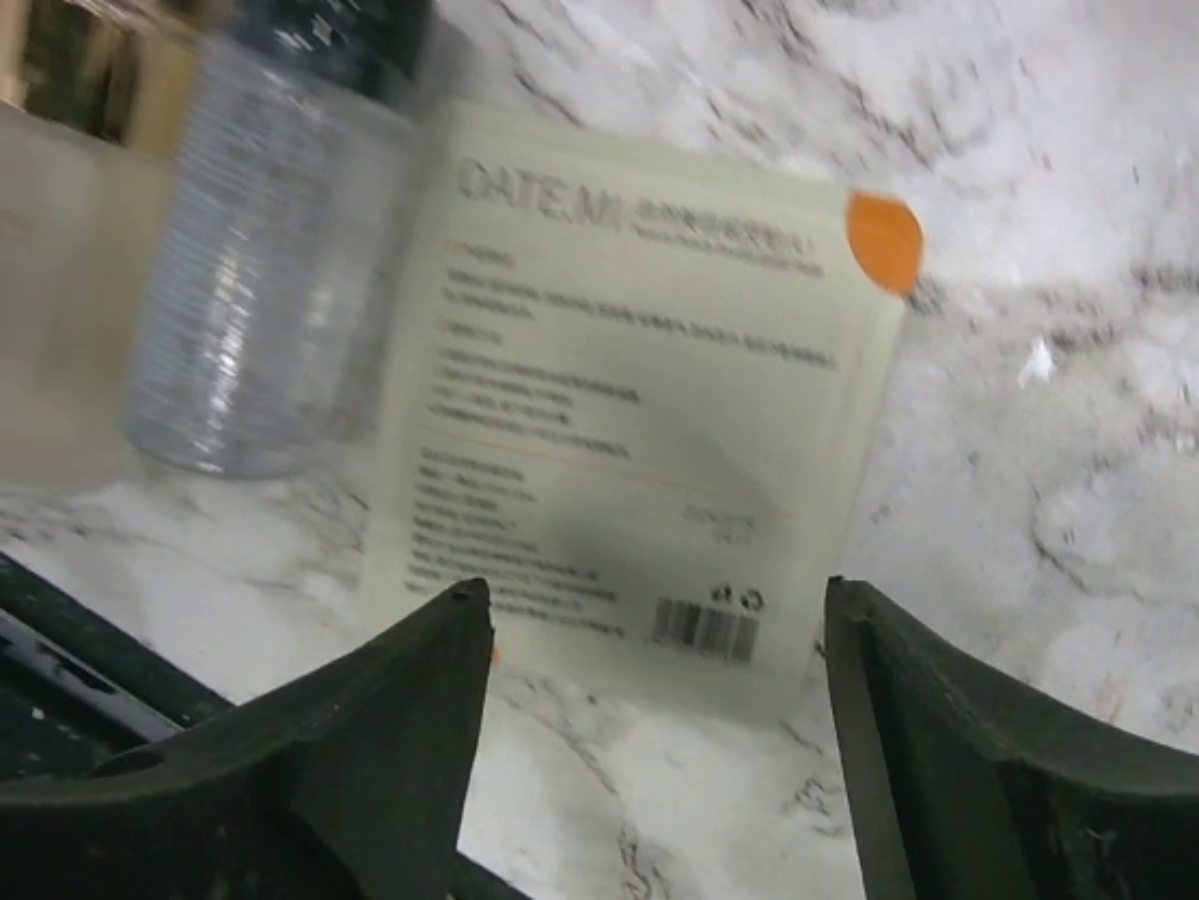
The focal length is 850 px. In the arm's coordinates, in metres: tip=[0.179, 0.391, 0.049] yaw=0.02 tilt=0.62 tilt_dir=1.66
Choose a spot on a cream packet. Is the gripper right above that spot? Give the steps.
Cream packet: pixel (643, 335)
Spot straight below the gripper: (678, 547)
Error right in the image ≈ -0.005 m
Error up in the image ≈ 0.044 m
Image right, in the arm's axes = (cos(yaw), sin(yaw)) = (cos(0.02), sin(0.02)) = (1.000, 0.020)
Image up, in the arm's axes = (-sin(yaw), cos(yaw)) = (-0.020, 1.000)
Move = error right × image right + error up × image up = -0.005 × (1.000, 0.020) + 0.044 × (-0.020, 1.000) = (-0.006, 0.044) m
Goal = tip + move = (0.179, 0.391) + (-0.006, 0.044) = (0.173, 0.435) m
Distance to move = √((-0.006)² + 0.044²) = 0.044 m
Lined up (within 0.02 m)? 0.044 ≥ 0.02, so no
